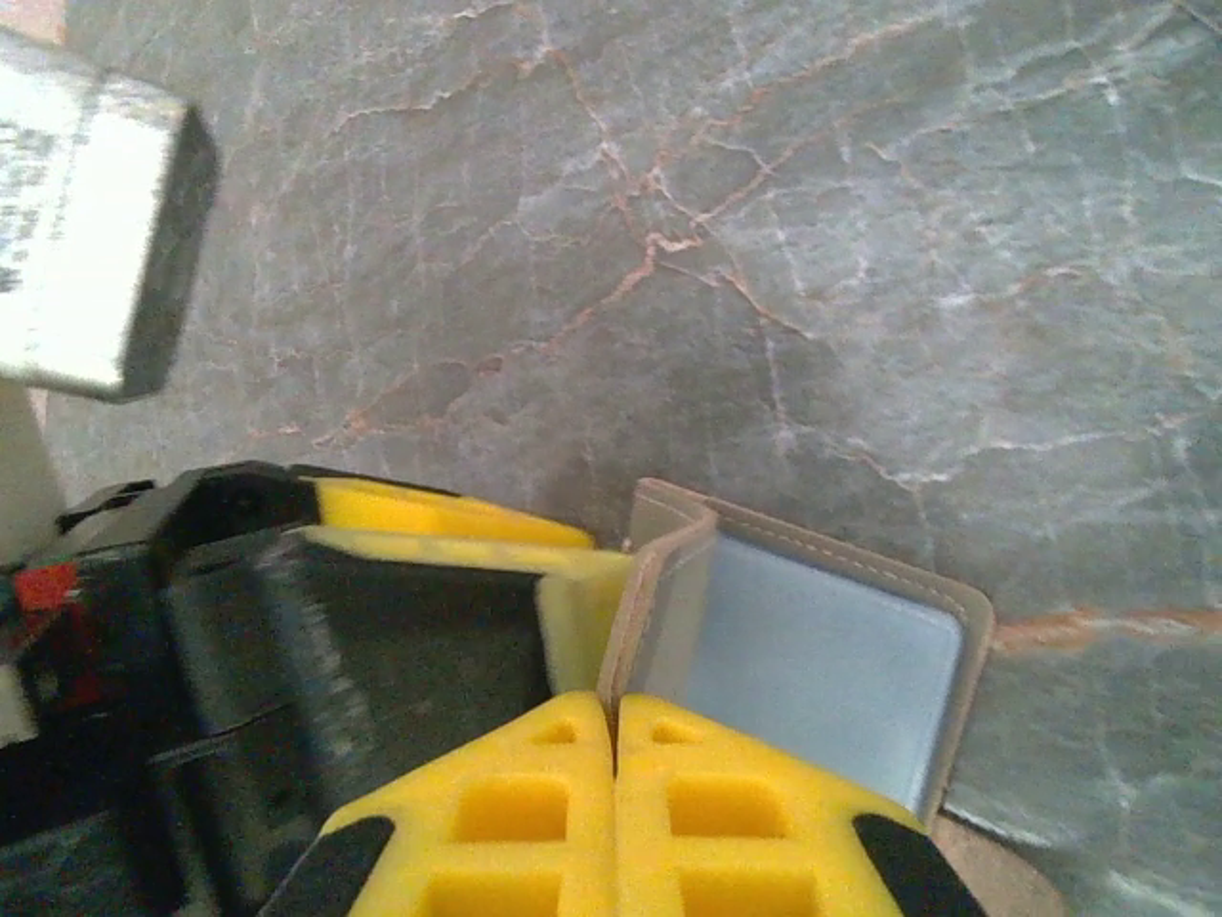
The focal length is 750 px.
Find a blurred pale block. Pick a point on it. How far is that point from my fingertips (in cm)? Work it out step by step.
Where the fingertips would meet: pixel (621, 733), depth ~ 9.3 cm
Blurred pale block: pixel (96, 230), depth ~ 9.4 cm
Forward = object depth - fingertip depth = 9.4 - 9.3 = 0.1 cm
Right of the fingertips ~ -6.7 cm
Down from the fingertips ~ -6.3 cm
Straight-line distance = sqrt(forward**2 + right**2 + down**2) = sqrt(0.1**2 + (-6.7)**2 + (-6.3)**2) = 9.2 cm
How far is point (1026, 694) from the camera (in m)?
0.122
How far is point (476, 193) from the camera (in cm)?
20.5
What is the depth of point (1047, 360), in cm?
12.0
